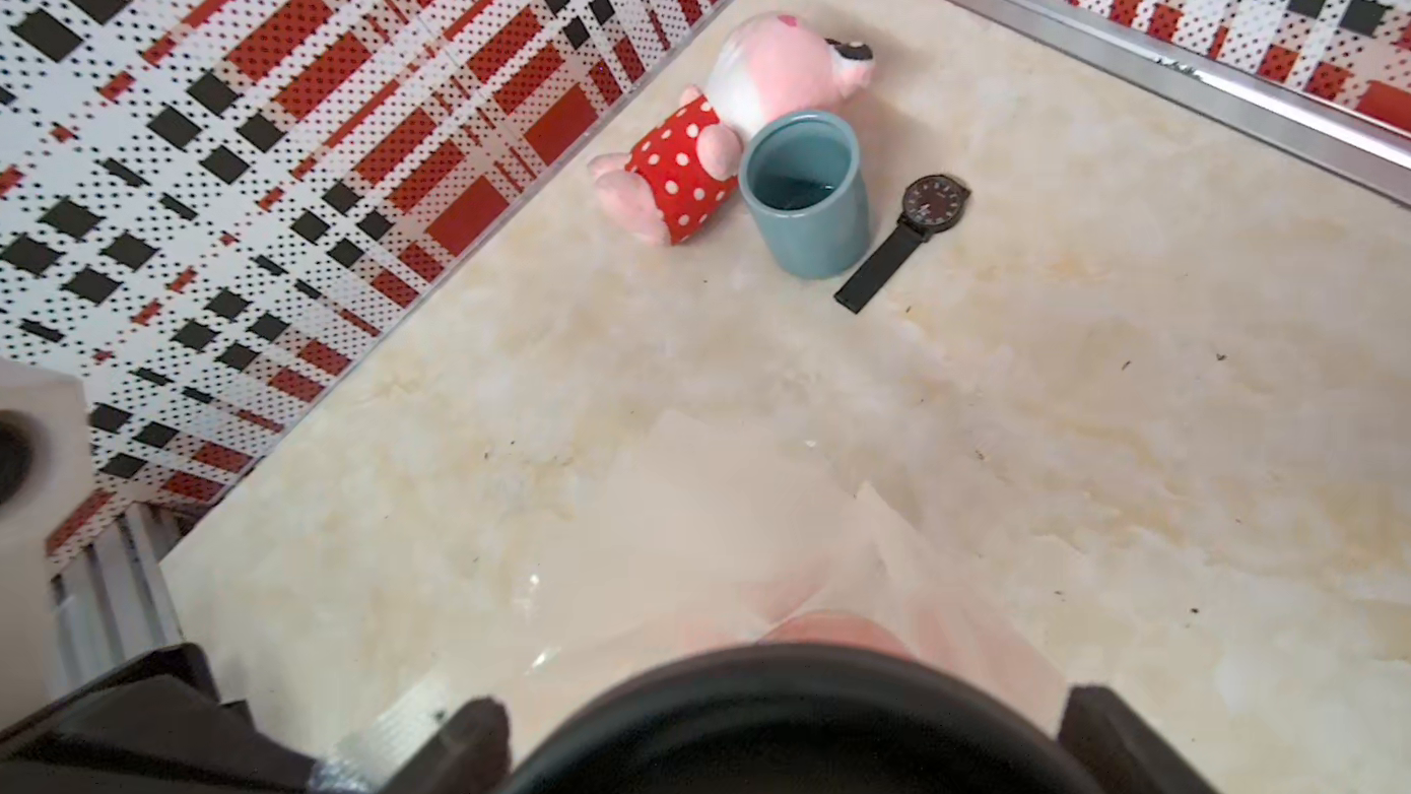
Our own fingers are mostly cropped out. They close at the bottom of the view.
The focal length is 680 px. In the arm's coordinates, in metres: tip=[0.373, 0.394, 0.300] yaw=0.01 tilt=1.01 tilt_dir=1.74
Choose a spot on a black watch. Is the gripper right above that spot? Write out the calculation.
Black watch: pixel (932, 202)
Where the gripper would land: (784, 756)
Offset right in the image ≈ 0.038 m
Offset up in the image ≈ 0.316 m
Image right, in the arm's axes = (cos(yaw), sin(yaw)) = (cos(0.01), sin(0.01)) = (1.000, 0.010)
Image up, in the arm's axes = (-sin(yaw), cos(yaw)) = (-0.010, 1.000)
Move = offset right × image right + offset up × image up = 0.038 × (1.000, 0.010) + 0.316 × (-0.010, 1.000) = (0.035, 0.316) m
Goal = tip + move = (0.373, 0.394) + (0.035, 0.316) = (0.408, 0.710) m
Distance to move = √(0.035² + 0.316²) = 0.318 m
Lined up (within 0.02 m)? 0.318 ≥ 0.02, so no
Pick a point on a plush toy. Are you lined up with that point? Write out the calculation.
Plush toy: pixel (784, 70)
Where the gripper would land: (784, 756)
Offset right in the image ≈ -0.045 m
Offset up in the image ≈ 0.367 m
Image right, in the arm's axes = (cos(yaw), sin(yaw)) = (cos(0.01), sin(0.01)) = (1.000, 0.010)
Image up, in the arm's axes = (-sin(yaw), cos(yaw)) = (-0.010, 1.000)
Move = offset right × image right + offset up × image up = -0.045 × (1.000, 0.010) + 0.367 × (-0.010, 1.000) = (-0.049, 0.367) m
Goal = tip + move = (0.373, 0.394) + (-0.049, 0.367) = (0.324, 0.761) m
Distance to move = √((-0.049)² + 0.367²) = 0.370 m
Lined up (within 0.02 m)? 0.370 ≥ 0.02, so no
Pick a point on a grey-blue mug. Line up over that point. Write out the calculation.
Grey-blue mug: pixel (817, 159)
Where the gripper would land: (784, 756)
Offset right in the image ≈ -0.032 m, after correcting for the viewing angle (in raw pixels, the point is right of the landing spot)
Offset up in the image ≈ 0.328 m
Image right, in the arm's axes = (cos(yaw), sin(yaw)) = (cos(0.01), sin(0.01)) = (1.000, 0.010)
Image up, in the arm's axes = (-sin(yaw), cos(yaw)) = (-0.010, 1.000)
Move = offset right × image right + offset up × image up = -0.032 × (1.000, 0.010) + 0.328 × (-0.010, 1.000) = (-0.035, 0.328) m
Goal = tip + move = (0.373, 0.394) + (-0.035, 0.328) = (0.338, 0.722) m
Distance to move = √((-0.035)² + 0.328²) = 0.330 m
Lined up already (within 0.02 m)? 0.330 ≥ 0.02, so no
